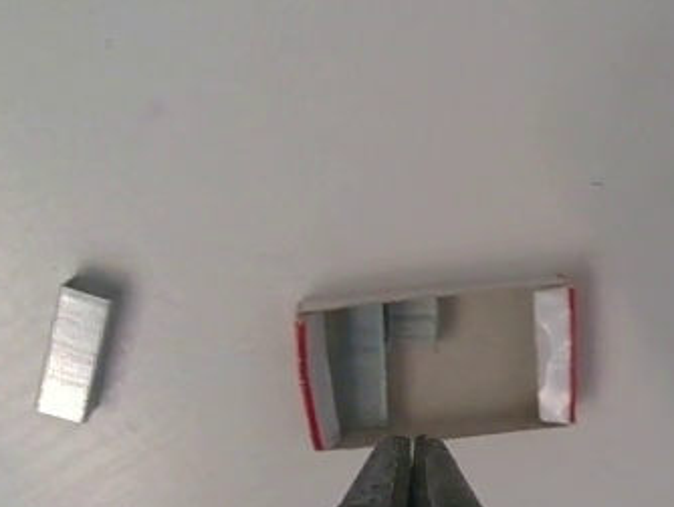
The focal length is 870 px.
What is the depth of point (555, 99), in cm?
20.3
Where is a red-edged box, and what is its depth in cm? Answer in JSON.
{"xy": [426, 362], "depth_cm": 21.9}
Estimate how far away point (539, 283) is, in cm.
21.3
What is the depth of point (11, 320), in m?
0.21
